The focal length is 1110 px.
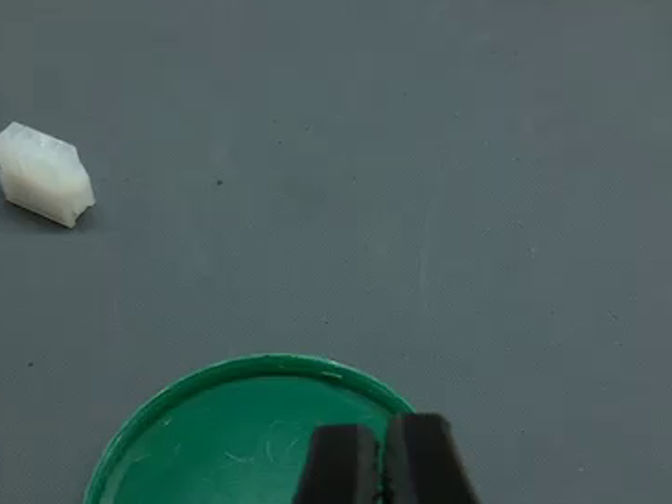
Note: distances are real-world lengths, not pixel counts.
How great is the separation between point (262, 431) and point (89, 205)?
9.5 centimetres

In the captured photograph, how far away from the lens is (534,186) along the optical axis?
0.335 meters

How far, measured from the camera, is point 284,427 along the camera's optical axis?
0.279 m

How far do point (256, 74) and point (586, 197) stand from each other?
0.115 m

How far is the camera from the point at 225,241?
0.322 meters

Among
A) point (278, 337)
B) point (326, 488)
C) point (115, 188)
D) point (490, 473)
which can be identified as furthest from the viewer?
point (115, 188)

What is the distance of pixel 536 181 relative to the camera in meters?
0.336

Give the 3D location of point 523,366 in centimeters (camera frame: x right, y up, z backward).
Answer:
(4.9, -3.0, -29.4)

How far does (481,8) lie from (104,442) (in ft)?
0.663

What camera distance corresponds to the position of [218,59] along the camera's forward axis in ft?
1.224

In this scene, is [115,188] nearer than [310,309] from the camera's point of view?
No

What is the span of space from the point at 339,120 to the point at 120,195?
0.073 meters

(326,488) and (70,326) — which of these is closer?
(326,488)

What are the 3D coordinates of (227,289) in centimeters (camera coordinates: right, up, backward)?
(-3.0, -1.0, -31.1)

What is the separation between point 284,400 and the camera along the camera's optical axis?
284mm

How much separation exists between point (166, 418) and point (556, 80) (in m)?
0.172

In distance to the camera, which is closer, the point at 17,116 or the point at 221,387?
the point at 221,387

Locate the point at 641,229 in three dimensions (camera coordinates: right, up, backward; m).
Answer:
(0.088, 0.007, -0.324)

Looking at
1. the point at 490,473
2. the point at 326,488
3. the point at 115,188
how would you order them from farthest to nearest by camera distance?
the point at 115,188 > the point at 490,473 > the point at 326,488

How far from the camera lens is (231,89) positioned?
1.194 feet

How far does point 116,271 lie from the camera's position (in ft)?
1.037

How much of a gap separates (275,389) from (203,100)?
11.6 centimetres

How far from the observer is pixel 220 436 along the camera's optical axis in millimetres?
278
